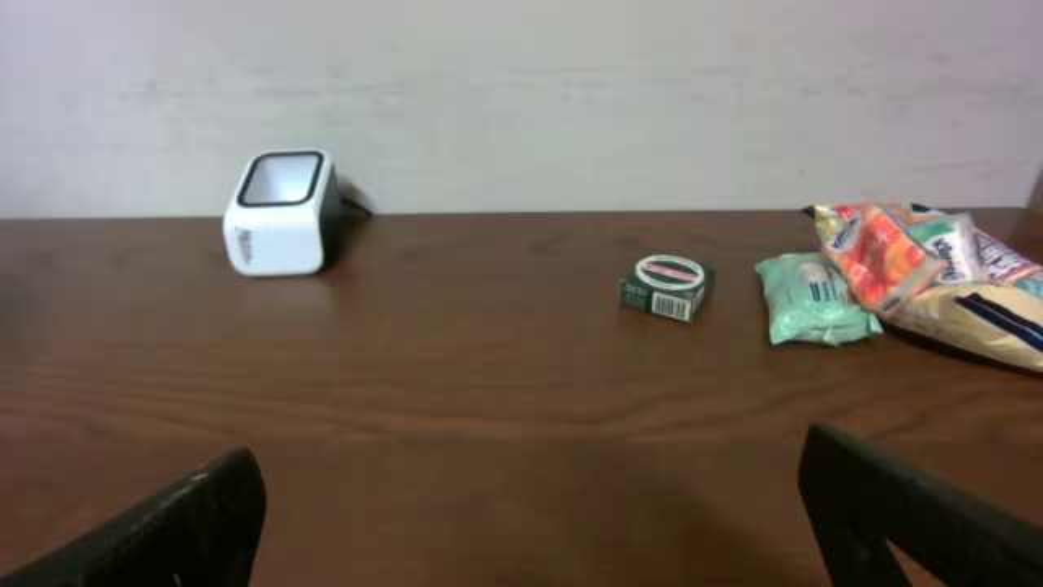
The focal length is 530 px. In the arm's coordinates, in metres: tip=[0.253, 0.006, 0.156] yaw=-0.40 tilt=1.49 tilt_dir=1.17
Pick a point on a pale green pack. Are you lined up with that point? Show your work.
Pale green pack: at (818, 300)
Going straight down, the gripper lands: below the image
Error right in the image ≈ 0.217 m
Error up in the image ≈ 0.271 m
Image right, in the arm's axes = (cos(yaw), sin(yaw)) = (cos(-0.40), sin(-0.40)) = (0.921, -0.389)
Image up, in the arm's axes = (-sin(yaw), cos(yaw)) = (0.389, 0.921)
Move = error right × image right + error up × image up = 0.217 × (0.921, -0.389) + 0.271 × (0.389, 0.921) = (0.305, 0.165) m
Goal = tip + move = (0.253, 0.006) + (0.305, 0.165) = (0.558, 0.171) m
Length of the move = √(0.305² + 0.165²) = 0.347 m
Lined up (within 0.02 m)? 0.347 ≥ 0.02, so no
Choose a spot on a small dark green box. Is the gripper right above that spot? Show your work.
Small dark green box: at (667, 286)
Going straight down, the gripper lands: below the image
Error right in the image ≈ 0.116 m
Error up in the image ≈ 0.312 m
Image right, in the arm's axes = (cos(yaw), sin(yaw)) = (cos(-0.40), sin(-0.40)) = (0.921, -0.389)
Image up, in the arm's axes = (-sin(yaw), cos(yaw)) = (0.389, 0.921)
Move = error right × image right + error up × image up = 0.116 × (0.921, -0.389) + 0.312 × (0.389, 0.921) = (0.228, 0.242) m
Goal = tip + move = (0.253, 0.006) + (0.228, 0.242) = (0.481, 0.248) m
Length of the move = √(0.228² + 0.242²) = 0.332 m
Lined up (within 0.02 m)? 0.332 ≥ 0.02, so no
